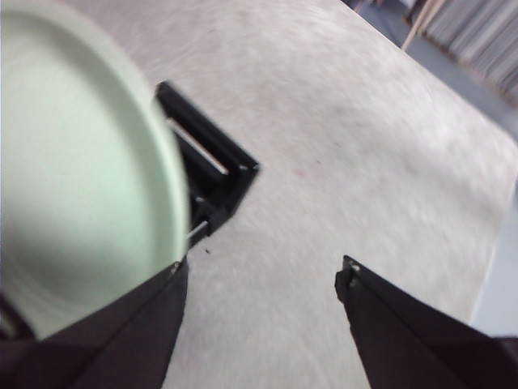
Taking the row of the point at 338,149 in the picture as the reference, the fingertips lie below it.
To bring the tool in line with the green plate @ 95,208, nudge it left.
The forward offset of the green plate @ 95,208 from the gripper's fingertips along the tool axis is 85 mm.
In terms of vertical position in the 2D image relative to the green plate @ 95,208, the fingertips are further down.
